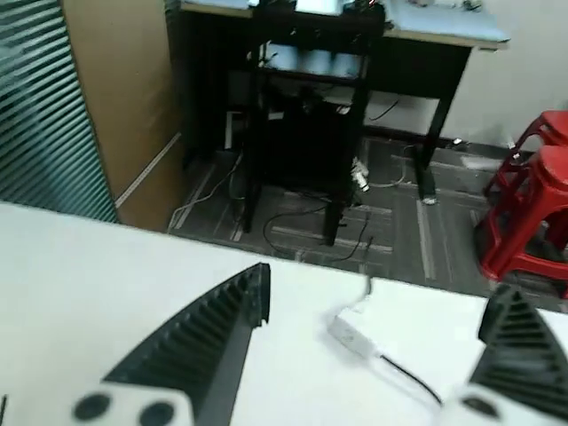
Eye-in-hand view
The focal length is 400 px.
How far does the camera sit from the spot at pixel (250, 158)? Give it in meters. Answer: 1.42
Estimate the camera's range to the dark desk @ (424, 73). Give it in meters. Answer: 1.62
Find the difference in distance from the camera, the spot at pixel (203, 172) versus the white plug @ (351, 335). Give it in meters. Answer: 1.36
